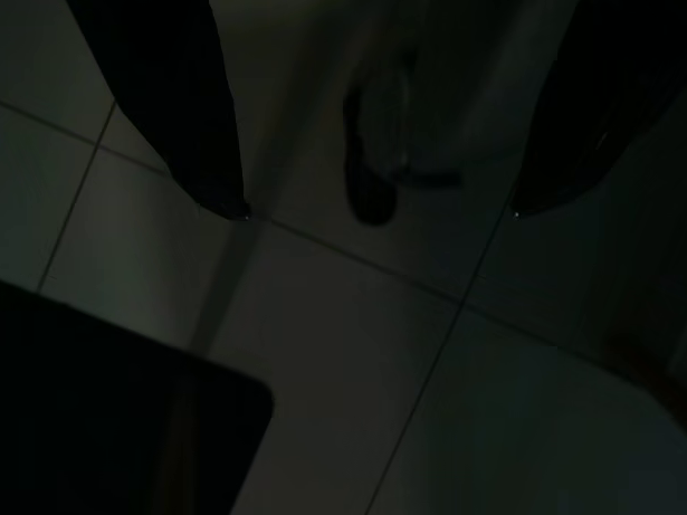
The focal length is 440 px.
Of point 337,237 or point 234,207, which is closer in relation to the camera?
point 234,207

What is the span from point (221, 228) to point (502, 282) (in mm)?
422

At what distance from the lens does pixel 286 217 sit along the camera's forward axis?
2.106 ft

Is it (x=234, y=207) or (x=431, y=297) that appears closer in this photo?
(x=234, y=207)

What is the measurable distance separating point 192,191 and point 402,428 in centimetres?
67.3

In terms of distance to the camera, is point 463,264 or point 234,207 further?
point 463,264

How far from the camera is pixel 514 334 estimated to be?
0.680 meters

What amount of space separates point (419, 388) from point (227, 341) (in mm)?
300

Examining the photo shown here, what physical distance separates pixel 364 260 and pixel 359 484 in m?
0.360

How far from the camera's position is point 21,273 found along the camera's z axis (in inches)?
24.82

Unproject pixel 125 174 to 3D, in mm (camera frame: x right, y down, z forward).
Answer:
(-309, -117, 630)

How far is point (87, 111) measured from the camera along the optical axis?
0.617m

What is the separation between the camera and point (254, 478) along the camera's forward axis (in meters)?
0.687

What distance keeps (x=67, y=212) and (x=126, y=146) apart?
12.7 cm

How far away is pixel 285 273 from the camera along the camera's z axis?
0.651 meters

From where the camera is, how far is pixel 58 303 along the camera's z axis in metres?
0.637

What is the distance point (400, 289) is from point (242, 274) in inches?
9.14

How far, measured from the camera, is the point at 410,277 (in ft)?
2.165

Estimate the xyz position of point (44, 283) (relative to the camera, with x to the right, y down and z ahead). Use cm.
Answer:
(-43.1, 3.7, 63.5)

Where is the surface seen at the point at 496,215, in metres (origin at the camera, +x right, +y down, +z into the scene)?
(0.225, -0.062, 0.655)

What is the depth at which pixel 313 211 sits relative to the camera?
642 millimetres
